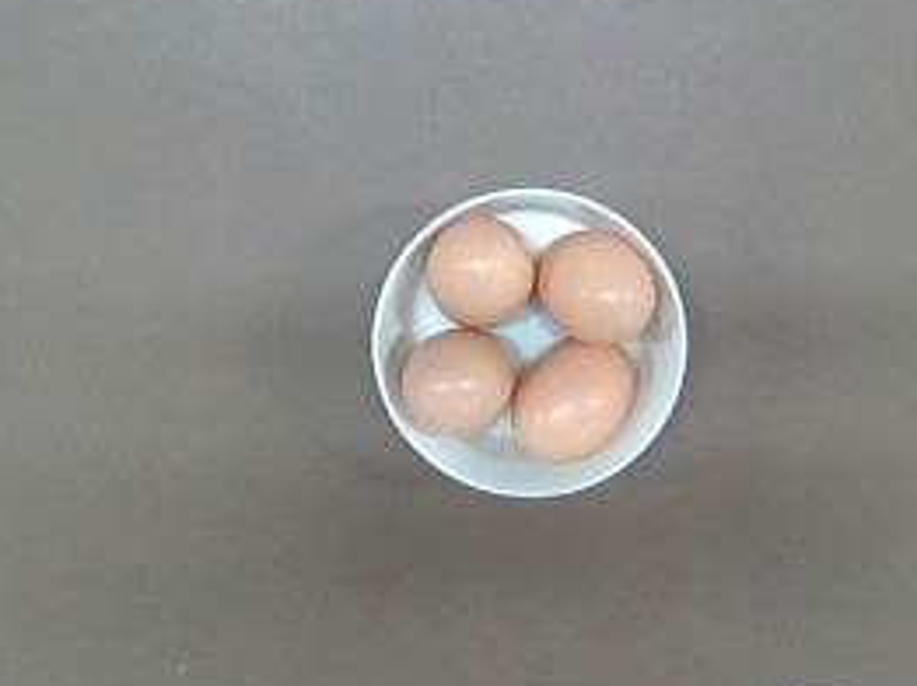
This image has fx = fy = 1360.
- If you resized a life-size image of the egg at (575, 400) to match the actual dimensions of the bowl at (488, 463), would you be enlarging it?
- yes
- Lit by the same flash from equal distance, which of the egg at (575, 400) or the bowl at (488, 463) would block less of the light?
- the egg
